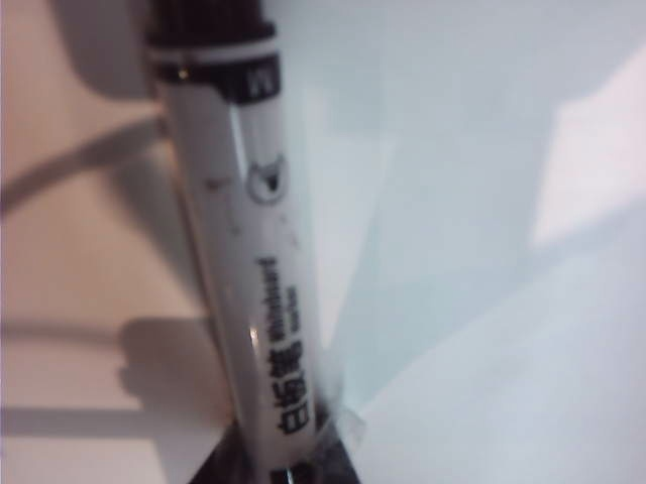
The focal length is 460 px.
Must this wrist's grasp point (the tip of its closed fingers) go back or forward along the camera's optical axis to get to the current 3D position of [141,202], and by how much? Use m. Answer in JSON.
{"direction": "back", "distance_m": 0.019}

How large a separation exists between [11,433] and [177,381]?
0.154 ft

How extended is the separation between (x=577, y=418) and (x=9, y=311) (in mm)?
123

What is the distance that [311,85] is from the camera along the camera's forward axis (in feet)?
0.223

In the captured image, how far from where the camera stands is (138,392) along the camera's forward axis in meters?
0.101

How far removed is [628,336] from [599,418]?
2.6cm

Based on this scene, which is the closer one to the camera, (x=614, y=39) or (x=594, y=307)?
(x=614, y=39)

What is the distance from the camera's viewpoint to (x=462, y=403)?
104 millimetres

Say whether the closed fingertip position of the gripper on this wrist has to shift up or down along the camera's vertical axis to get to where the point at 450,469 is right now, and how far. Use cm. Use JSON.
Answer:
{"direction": "down", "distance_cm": 2.1}

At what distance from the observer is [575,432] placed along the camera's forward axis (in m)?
0.109

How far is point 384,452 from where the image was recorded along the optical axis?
0.113 meters

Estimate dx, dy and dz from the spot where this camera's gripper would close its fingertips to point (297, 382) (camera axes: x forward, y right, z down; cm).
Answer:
(-1.5, 0.3, -1.2)

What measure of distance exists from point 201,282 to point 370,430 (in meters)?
0.055

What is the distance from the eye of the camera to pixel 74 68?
6.5 centimetres

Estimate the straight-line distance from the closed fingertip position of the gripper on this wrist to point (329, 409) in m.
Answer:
0.012

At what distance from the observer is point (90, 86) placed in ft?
0.217

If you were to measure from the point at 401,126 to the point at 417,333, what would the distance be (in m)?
0.043

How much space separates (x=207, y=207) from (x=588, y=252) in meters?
0.067

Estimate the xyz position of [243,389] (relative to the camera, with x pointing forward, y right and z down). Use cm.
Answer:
(8.0, -1.5, 2.6)

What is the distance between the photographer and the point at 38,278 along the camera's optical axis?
3.31 inches

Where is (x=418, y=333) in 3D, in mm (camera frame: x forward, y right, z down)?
(93, 18, 19)

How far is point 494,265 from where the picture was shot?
8.5cm

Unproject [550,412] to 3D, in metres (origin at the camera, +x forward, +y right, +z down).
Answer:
(0.105, 0.051, 0.039)

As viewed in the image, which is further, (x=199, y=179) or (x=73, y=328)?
(x=73, y=328)

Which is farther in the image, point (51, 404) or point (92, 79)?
point (51, 404)
